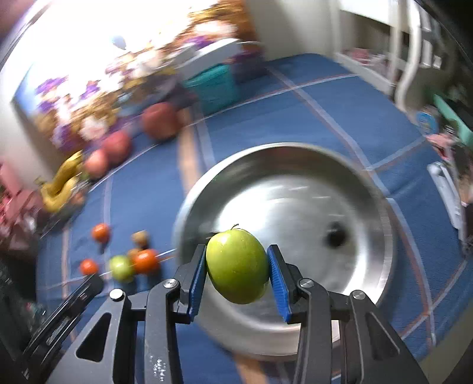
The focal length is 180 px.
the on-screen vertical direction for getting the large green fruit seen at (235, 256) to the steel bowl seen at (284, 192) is up
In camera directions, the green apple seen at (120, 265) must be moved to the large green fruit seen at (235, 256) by 167 mm right, 61 mm up and 114 mm back.
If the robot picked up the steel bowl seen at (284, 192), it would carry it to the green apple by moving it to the left in the frame.
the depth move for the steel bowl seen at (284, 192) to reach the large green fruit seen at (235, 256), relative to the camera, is closer
